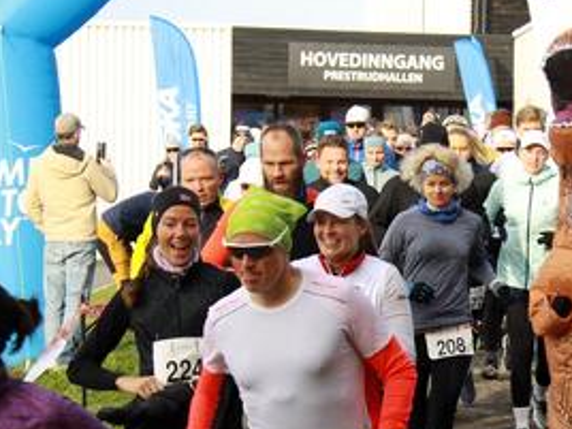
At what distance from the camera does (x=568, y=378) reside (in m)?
7.43

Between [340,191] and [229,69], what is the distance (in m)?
28.1

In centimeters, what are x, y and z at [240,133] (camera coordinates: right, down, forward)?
(-53, -95, 2055)

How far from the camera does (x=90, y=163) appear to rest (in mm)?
14272

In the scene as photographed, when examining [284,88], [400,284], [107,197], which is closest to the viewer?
[400,284]

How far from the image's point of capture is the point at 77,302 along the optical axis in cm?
1463

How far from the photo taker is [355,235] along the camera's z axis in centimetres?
695

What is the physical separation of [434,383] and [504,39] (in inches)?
1056

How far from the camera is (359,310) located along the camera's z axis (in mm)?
5498

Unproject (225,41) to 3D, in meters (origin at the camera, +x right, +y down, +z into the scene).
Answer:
(-1.20, -3.44, 34.89)

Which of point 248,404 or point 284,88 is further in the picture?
point 284,88

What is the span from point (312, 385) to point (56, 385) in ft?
31.9

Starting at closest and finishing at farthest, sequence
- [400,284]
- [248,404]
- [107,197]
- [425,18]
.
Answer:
1. [248,404]
2. [400,284]
3. [107,197]
4. [425,18]

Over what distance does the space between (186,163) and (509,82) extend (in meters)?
27.2

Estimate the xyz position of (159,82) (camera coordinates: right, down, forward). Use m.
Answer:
(-1.66, -1.74, 23.15)

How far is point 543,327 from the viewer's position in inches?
294

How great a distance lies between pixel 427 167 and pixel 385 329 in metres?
3.87

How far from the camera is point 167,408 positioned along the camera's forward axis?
6148mm

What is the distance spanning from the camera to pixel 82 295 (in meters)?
14.7

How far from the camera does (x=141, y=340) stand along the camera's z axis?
6461mm

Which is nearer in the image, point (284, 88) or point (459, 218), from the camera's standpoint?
point (459, 218)

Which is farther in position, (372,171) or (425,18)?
(425,18)

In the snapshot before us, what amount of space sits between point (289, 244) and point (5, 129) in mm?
8839
